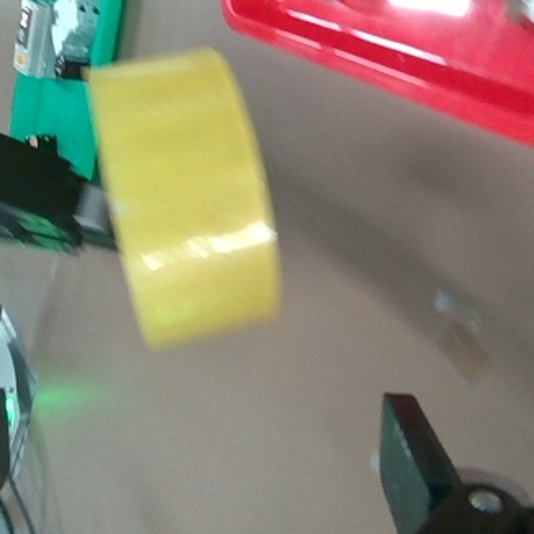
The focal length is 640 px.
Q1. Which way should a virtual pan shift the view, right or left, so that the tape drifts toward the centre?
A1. left

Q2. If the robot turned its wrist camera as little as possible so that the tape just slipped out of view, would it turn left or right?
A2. right

